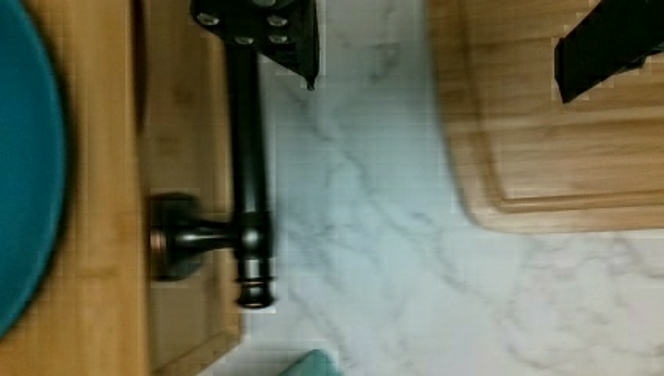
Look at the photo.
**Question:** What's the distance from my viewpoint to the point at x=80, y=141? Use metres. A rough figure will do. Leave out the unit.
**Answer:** 0.25

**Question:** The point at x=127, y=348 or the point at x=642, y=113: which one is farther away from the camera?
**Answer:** point at x=642, y=113

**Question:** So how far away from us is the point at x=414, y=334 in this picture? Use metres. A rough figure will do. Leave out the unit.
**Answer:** 0.35

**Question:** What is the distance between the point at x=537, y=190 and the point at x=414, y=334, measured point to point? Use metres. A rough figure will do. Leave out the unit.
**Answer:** 0.13

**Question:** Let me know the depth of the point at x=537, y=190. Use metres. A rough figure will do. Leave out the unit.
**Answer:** 0.32

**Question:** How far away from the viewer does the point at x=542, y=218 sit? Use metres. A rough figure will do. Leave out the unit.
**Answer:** 0.32

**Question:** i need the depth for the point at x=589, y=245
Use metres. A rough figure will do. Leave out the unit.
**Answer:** 0.32

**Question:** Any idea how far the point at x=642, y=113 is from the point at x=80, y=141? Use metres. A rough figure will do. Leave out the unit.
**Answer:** 0.33

